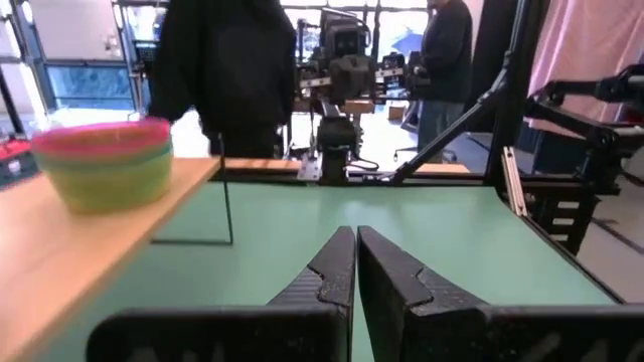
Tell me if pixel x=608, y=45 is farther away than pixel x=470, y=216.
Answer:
Yes
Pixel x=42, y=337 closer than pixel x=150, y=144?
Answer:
Yes
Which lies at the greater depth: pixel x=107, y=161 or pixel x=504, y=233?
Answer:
Pixel x=504, y=233
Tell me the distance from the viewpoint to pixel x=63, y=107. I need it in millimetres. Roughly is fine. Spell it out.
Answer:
Three thousand nine hundred nine millimetres
